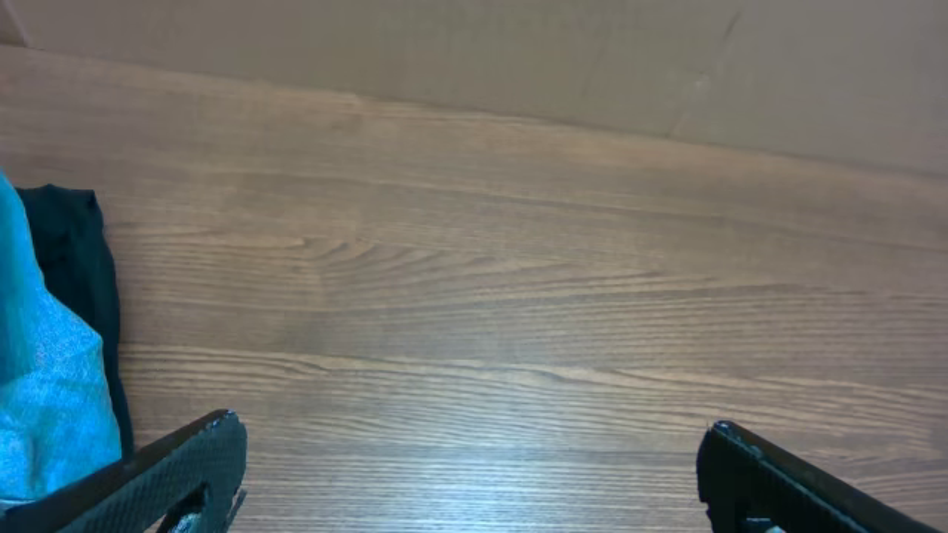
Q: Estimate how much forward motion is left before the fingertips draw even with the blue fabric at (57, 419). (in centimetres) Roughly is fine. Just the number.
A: 11
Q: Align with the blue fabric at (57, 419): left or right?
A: left
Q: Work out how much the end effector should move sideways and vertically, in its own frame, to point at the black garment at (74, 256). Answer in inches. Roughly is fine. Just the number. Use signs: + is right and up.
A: [-11, -3]
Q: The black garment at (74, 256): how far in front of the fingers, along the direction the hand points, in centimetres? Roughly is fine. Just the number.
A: 24
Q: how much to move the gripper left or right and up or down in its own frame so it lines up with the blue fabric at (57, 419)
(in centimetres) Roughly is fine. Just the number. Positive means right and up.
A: [-21, -11]
